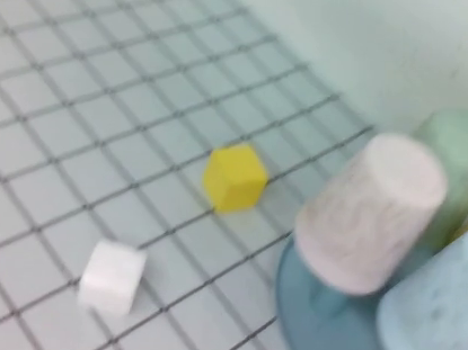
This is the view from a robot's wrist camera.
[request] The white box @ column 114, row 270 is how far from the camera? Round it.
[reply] 0.42 m
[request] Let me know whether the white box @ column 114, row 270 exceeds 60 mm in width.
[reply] no
